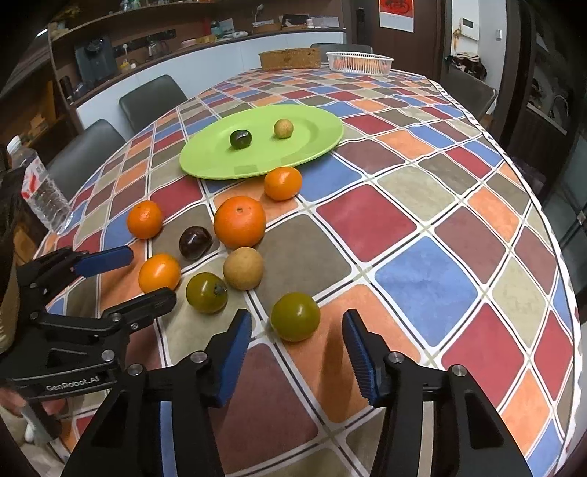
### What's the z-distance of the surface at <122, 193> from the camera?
Approximately 26.3 centimetres.

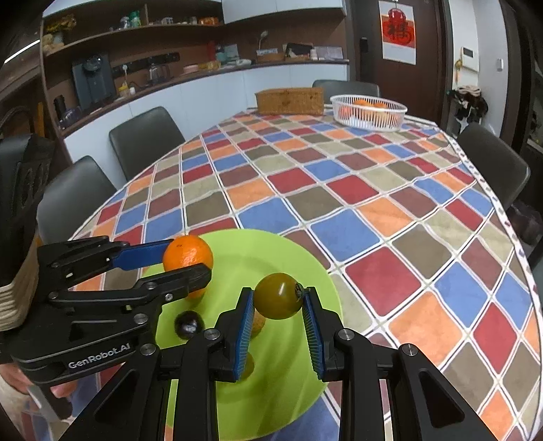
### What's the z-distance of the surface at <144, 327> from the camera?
Approximately 7.5 centimetres.

